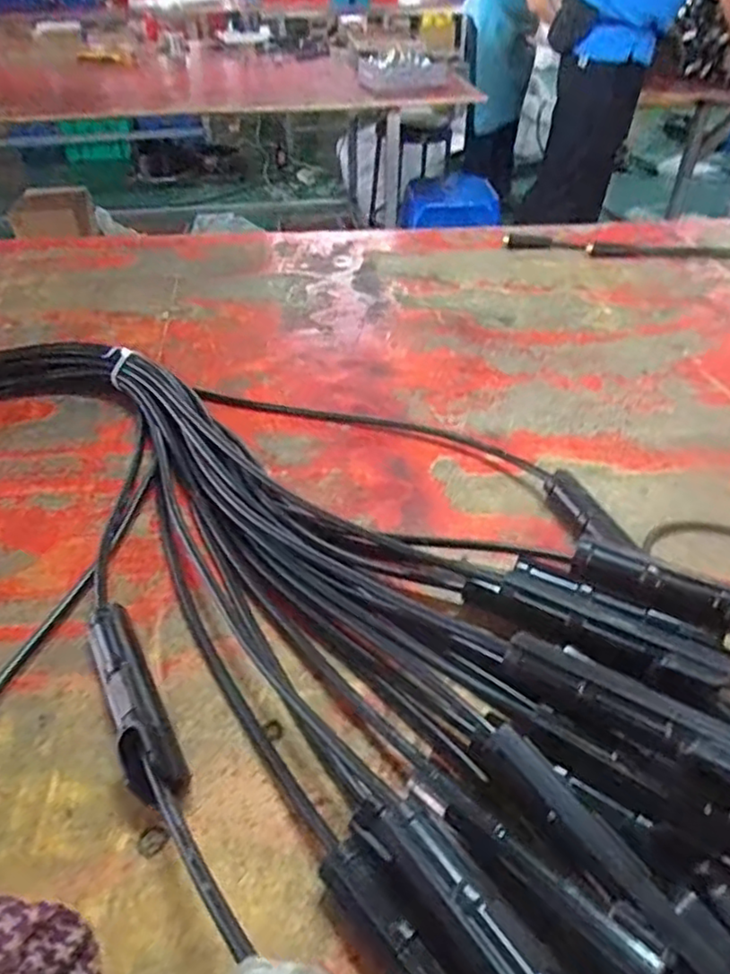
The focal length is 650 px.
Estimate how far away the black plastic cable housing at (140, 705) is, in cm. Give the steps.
Opposite edges: (104, 606), (174, 795)
True span ≈ 13.7 cm
Span in pixels = √((174 - 104)² + (795 - 606)²) = 202 px
Depth = focal length × true span / span in pixels = 650 × 13.7 / 202 = 44.1 cm
